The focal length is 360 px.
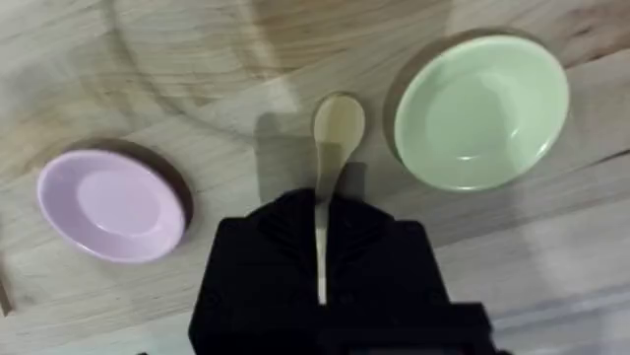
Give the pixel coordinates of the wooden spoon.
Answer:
[333,148]

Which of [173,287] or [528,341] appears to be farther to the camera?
[528,341]

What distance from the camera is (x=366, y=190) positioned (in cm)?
20.5

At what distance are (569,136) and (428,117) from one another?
0.253 feet

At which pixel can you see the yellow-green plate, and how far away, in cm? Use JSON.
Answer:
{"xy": [481, 109], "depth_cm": 17.1}

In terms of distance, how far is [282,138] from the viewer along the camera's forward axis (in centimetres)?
18.7

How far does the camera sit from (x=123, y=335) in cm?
28.2

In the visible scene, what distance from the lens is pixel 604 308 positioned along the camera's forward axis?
10.11 inches

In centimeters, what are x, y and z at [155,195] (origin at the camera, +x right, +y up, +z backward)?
(-9.1, -1.3, -19.9)

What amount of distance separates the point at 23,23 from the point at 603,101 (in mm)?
271

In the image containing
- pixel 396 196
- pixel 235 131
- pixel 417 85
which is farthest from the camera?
pixel 396 196

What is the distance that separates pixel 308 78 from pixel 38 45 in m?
0.123

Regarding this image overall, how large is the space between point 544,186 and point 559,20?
9.0 cm

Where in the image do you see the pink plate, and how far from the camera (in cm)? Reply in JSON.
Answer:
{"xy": [111, 205], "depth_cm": 20.6}

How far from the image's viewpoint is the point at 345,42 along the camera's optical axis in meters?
0.162

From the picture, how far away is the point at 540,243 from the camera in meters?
0.224

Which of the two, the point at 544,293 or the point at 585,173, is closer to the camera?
the point at 585,173

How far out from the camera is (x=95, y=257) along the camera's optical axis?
23.6 cm

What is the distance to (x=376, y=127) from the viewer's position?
18.4cm

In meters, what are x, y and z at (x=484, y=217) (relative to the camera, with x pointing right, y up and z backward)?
(0.098, -0.027, -0.214)
